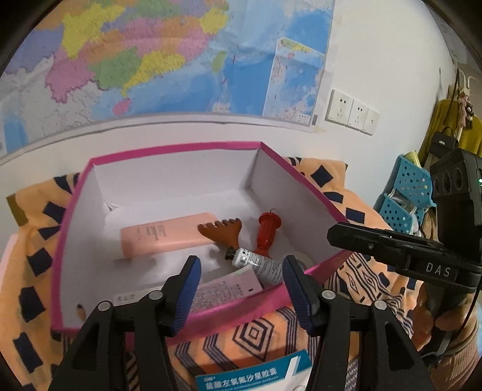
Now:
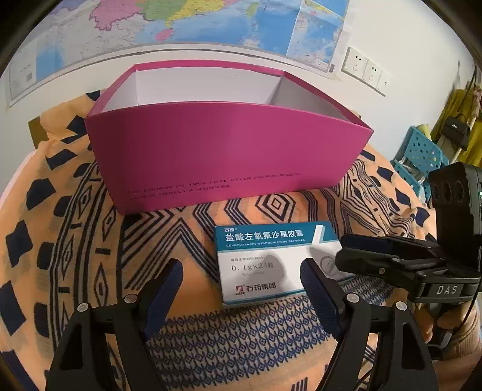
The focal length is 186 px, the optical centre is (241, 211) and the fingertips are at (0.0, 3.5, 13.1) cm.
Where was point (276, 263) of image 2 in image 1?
out of view
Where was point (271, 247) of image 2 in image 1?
[246, 388]
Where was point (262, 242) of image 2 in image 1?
[238, 386]
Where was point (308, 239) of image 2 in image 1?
[282, 375]
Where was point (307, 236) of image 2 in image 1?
[280, 372]
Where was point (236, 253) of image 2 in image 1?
out of view
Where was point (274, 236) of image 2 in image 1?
[249, 379]
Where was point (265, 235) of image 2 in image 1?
[240, 380]
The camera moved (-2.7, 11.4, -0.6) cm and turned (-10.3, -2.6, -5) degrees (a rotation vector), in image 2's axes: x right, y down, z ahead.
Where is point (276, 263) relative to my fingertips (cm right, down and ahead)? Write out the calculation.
Same point in image 1: out of view, so can't triangulate
Depth by eye ≈ 13.8 cm
Right of the camera = (x - centre x) * depth / focal length = (276 - 241) * 13.8 / 186 = 2.6 cm
Down from the camera = (y - centre y) * depth / focal length = (263 - 211) * 13.8 / 186 = 3.9 cm
Offset = (right, down, depth) - fingertips = (2.6, 3.9, 13.8) - (0.0, 3.5, 13.1) = (2.6, 0.4, 0.7) cm
Would closing now pinch that exact spot? maybe
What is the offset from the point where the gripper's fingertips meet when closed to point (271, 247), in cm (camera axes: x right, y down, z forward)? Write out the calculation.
Same point in image 1: (246, 388)
Lens distortion: too large to triangulate
Depth by eye ≈ 14.6 cm
Right of the camera = (x - centre x) * depth / focal length = (271 - 241) * 14.6 / 186 = 2.4 cm
Down from the camera = (y - centre y) * depth / focal length = (247 - 211) * 14.6 / 186 = 2.8 cm
Offset = (right, down, depth) - fingertips = (2.4, 2.8, 14.6) - (0.0, 3.5, 13.1) = (2.4, -0.7, 1.5) cm
Would closing now pinch that exact spot? no
